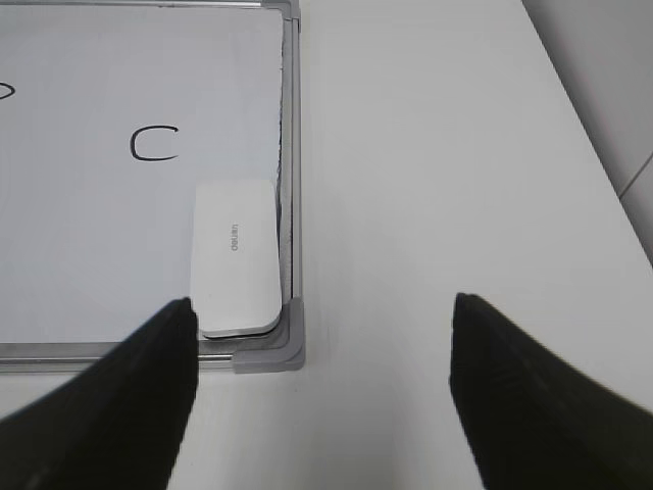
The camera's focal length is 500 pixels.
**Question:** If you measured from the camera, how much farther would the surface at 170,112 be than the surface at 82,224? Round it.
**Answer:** 8 cm.

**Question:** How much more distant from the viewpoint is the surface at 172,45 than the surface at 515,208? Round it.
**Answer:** 11 cm.

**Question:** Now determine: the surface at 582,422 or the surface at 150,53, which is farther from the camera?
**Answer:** The surface at 150,53.

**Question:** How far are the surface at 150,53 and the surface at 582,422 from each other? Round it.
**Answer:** 55 cm.

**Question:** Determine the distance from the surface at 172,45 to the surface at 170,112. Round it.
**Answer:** 11 cm.

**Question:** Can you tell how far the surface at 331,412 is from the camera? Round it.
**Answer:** 32 cm.

